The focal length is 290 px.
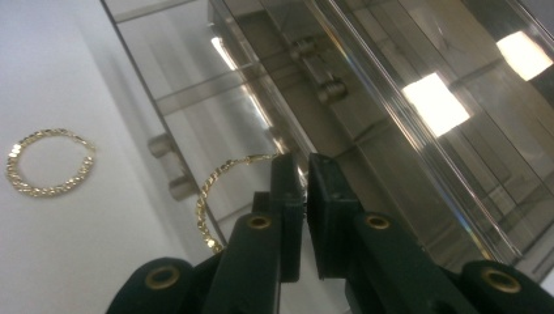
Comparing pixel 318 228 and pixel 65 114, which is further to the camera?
pixel 65 114

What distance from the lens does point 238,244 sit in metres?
0.06

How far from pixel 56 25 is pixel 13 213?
136 millimetres

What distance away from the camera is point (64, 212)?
163 mm

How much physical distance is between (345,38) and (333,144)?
5.6 cm

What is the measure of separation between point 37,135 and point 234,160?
122mm

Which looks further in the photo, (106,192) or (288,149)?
(288,149)

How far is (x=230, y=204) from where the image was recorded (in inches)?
7.44

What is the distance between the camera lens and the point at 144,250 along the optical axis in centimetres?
16.7

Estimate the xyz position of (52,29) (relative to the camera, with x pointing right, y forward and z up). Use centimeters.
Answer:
(-16.0, 20.2, 9.1)

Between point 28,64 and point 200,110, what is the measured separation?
116 mm

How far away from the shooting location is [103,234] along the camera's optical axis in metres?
0.16

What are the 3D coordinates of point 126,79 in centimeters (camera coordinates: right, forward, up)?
(-10.7, 20.2, 5.6)

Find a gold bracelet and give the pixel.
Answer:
[211, 196]

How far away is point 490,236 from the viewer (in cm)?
10.3

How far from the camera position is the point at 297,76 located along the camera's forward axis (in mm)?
163

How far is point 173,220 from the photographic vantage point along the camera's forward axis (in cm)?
17.6

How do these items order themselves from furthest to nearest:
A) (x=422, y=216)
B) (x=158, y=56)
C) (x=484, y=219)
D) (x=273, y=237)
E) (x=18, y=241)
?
1. (x=158, y=56)
2. (x=18, y=241)
3. (x=422, y=216)
4. (x=484, y=219)
5. (x=273, y=237)
